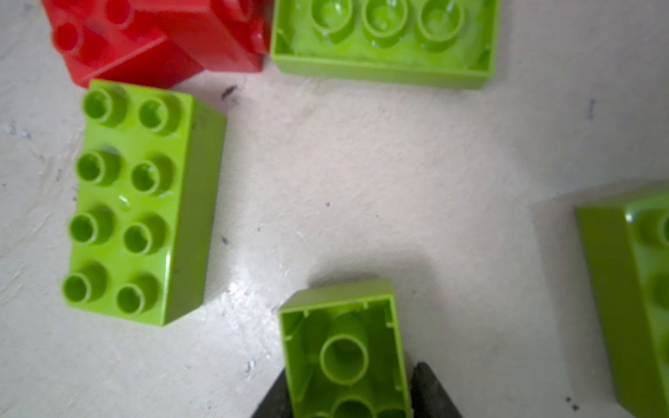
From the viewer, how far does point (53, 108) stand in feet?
0.38

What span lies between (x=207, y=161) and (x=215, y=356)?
0.06 meters

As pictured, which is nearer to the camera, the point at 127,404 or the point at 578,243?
the point at 578,243

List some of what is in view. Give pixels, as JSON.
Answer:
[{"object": "lime green lego", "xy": [342, 321]}]

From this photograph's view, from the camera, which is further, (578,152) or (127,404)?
(127,404)

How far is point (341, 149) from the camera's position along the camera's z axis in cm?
9.9

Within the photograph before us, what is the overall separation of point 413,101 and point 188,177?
7.3cm

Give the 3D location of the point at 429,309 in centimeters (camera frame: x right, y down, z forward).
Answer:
(3.2, 3.2, 9.3)

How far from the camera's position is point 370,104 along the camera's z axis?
9.8cm

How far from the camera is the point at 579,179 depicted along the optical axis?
0.287ft

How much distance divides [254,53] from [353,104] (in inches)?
1.33

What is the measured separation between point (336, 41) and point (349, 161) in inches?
1.35

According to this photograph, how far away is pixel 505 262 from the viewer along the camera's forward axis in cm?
9.0

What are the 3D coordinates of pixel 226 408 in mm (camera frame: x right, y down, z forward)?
(-38, 67, 104)

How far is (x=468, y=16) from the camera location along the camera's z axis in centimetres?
8.7

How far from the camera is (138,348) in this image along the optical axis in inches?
4.28

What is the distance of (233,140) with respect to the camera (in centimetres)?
10.4
